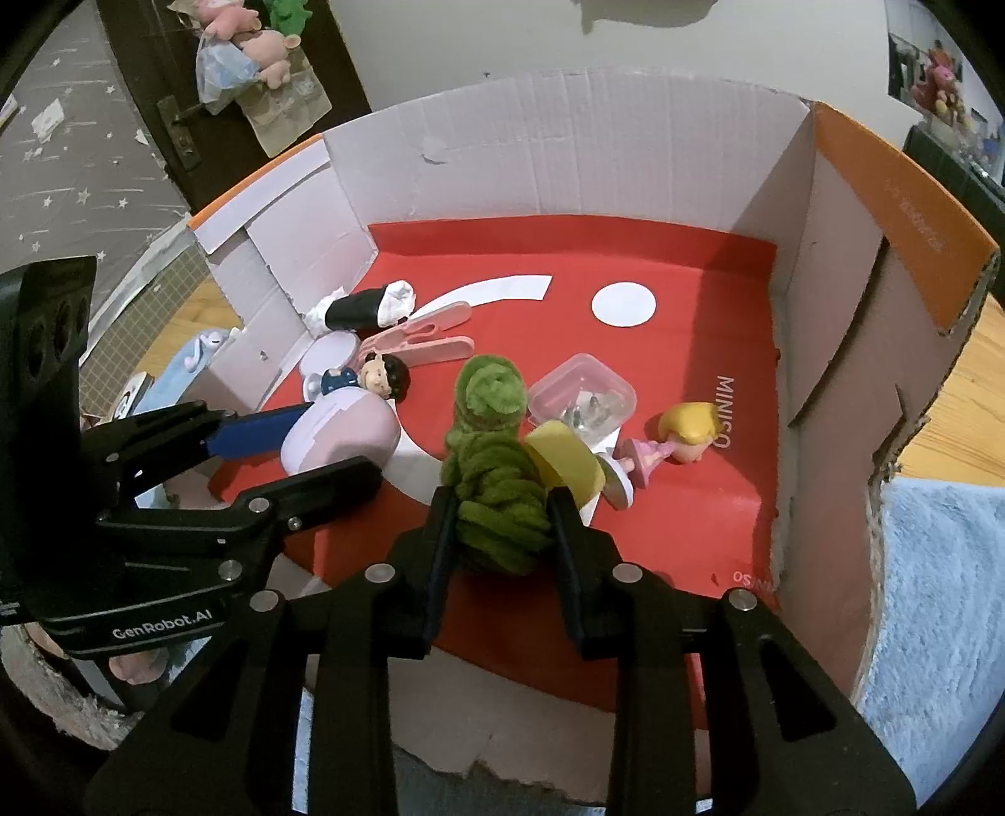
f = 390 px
hey, in this photo is the green fuzzy toy at (504, 528) on the left or right side of the box at (818, 279)?
A) right B) left
Answer: B
Hey, can you tell me if the green fuzzy toy at (504, 528) is narrower than 0.07 meters?
A) No B) Yes
Answer: B
Starting at the green fuzzy toy at (504, 528) in the picture, would you move down or up to reach the box at (818, 279)?
A) down B) up
Answer: B
